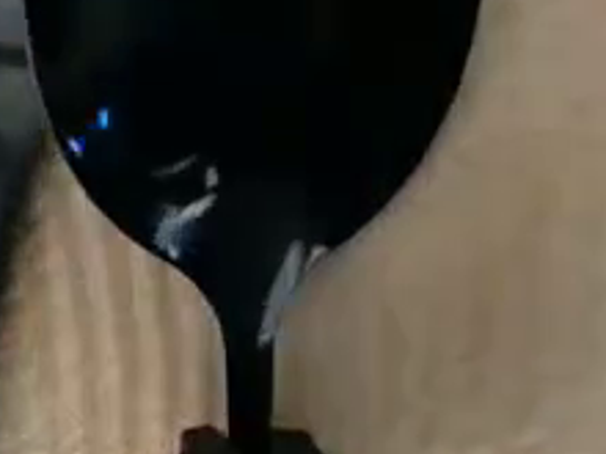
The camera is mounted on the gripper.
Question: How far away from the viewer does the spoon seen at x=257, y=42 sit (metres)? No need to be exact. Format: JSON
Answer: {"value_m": 0.09}

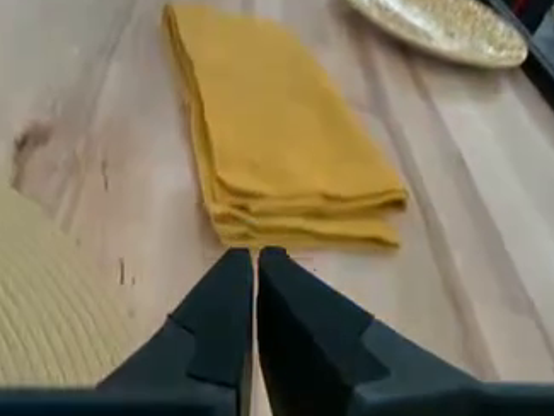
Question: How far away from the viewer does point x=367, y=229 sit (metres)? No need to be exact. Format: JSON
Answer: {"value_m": 0.33}

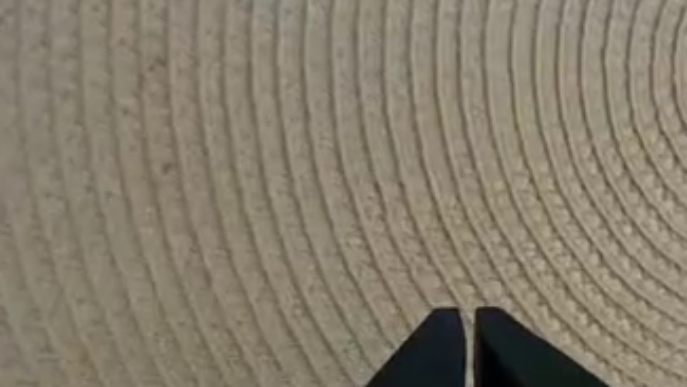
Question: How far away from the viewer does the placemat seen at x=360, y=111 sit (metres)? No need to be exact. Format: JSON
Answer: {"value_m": 0.14}

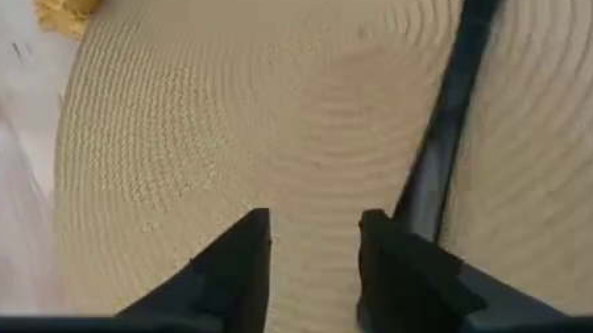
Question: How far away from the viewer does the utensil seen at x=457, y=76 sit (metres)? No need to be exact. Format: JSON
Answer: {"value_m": 0.15}

